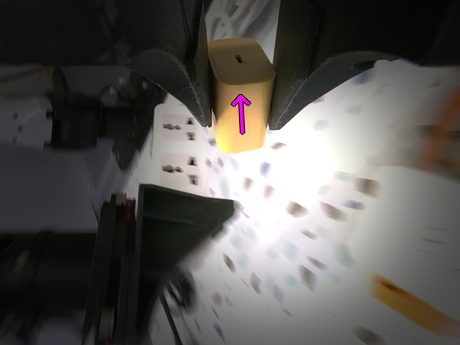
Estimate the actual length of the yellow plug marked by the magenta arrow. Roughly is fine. Around 5 centimeters.
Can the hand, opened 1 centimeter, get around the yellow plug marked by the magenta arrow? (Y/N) N.
